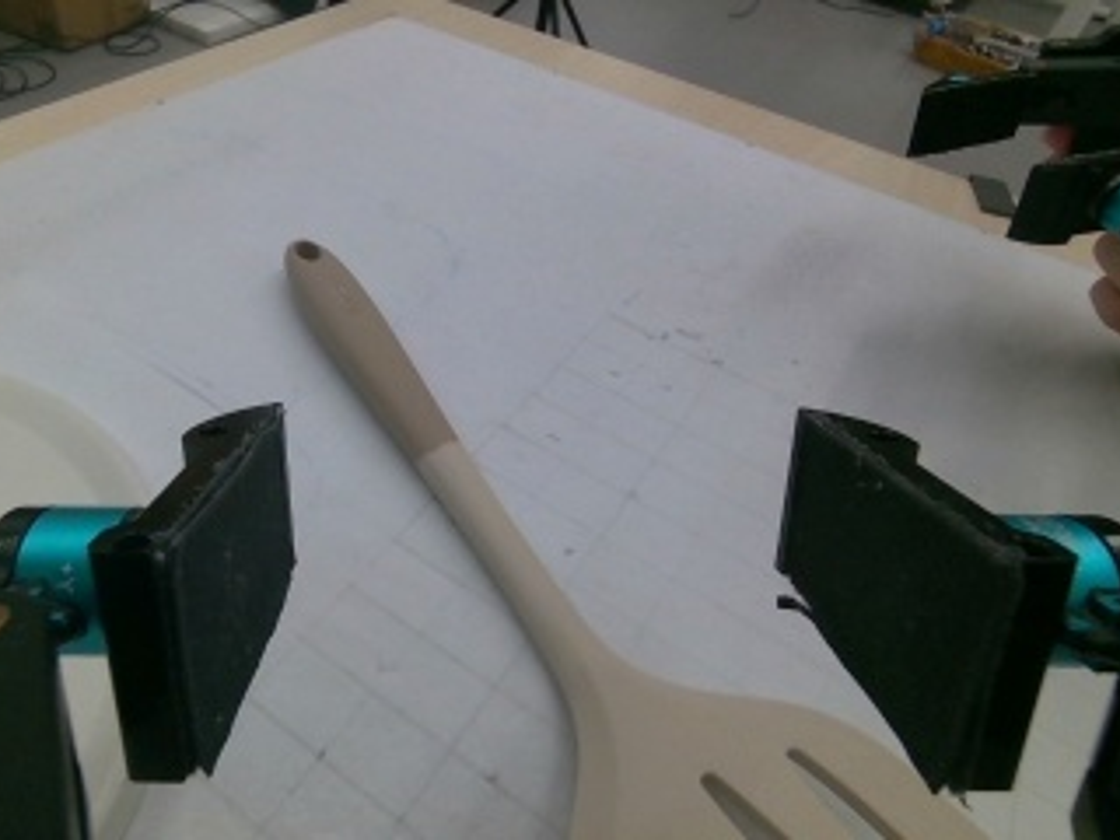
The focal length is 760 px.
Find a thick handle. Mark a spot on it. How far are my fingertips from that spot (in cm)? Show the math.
Where the fingertips would meet: pixel (527, 470), depth ≈ 11.4 cm
Thick handle: pixel (344, 323), depth ≈ 26.1 cm
Forward = object depth − fingertip depth = 26.1 − 11.4 = 14.7 cm
Right of the fingertips ≈ -5.0 cm
Down from the fingertips ≈ -4.1 cm
Distance = √(forward² + right² + down²) = √(14.7² + (-5.0)² + (-4.1)²) = 16.1 cm
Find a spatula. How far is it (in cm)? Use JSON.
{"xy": [701, 764], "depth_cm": 18.5}
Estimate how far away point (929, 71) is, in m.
2.42
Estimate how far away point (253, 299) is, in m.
0.29
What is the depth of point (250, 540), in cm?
8.6
